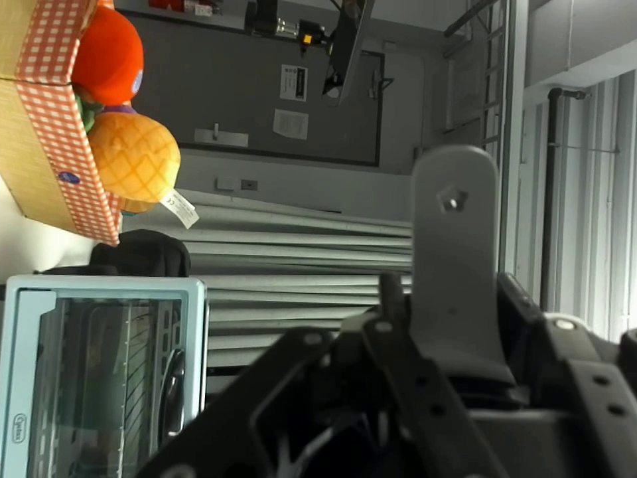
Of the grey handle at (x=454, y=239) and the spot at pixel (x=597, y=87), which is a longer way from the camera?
the spot at pixel (x=597, y=87)
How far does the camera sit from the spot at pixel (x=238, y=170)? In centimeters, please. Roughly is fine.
~393 cm
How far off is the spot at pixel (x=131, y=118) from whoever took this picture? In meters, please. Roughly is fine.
~0.49 m
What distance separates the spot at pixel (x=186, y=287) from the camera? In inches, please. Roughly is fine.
~21 in
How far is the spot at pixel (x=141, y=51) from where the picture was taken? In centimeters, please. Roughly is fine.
~45 cm
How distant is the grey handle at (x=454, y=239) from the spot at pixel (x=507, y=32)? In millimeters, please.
~3369 mm
